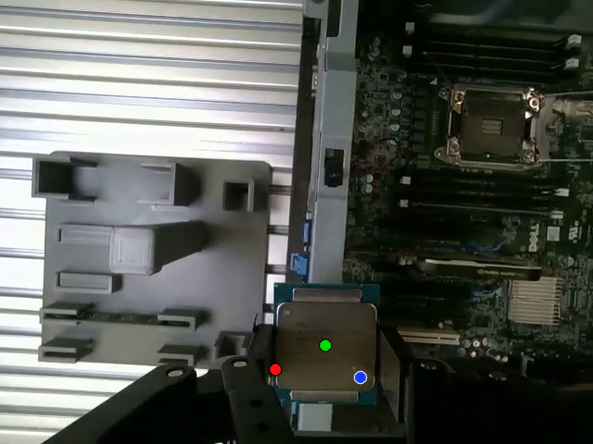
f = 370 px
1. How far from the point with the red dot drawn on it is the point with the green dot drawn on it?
2.3 cm.
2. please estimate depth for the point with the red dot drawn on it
15.6 cm.
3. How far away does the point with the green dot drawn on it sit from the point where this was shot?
15.6 cm.
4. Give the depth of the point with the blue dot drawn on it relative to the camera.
15.6 cm.
